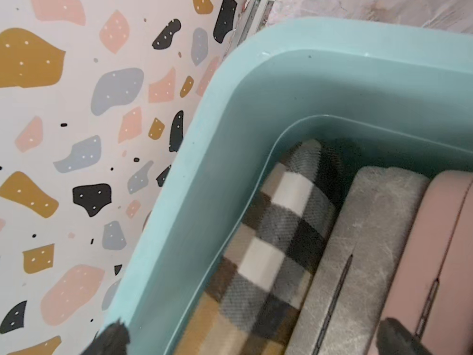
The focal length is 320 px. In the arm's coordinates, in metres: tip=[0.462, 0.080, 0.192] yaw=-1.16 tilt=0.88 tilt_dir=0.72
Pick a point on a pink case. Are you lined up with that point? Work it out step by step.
Pink case: pixel (455, 244)
Going straight down, the gripper lands at: (258, 334)
Gap right in the image ≈ 0.064 m
Gap up in the image ≈ 0.025 m
Image right, in the arm's axes = (cos(yaw), sin(yaw)) = (cos(-1.16), sin(-1.16)) = (0.399, -0.917)
Image up, in the arm's axes = (-sin(yaw), cos(yaw)) = (0.917, 0.399)
Move = gap right × image right + gap up × image up = 0.064 × (0.399, -0.917) + 0.025 × (0.917, 0.399) = (0.048, -0.049) m
Goal = tip + move = (0.462, 0.080) + (0.048, -0.049) = (0.510, 0.031) m
Length of the move = √(0.048² + (-0.049)²) = 0.069 m
Lined up (within 0.02 m)? 0.069 ≥ 0.02, so no
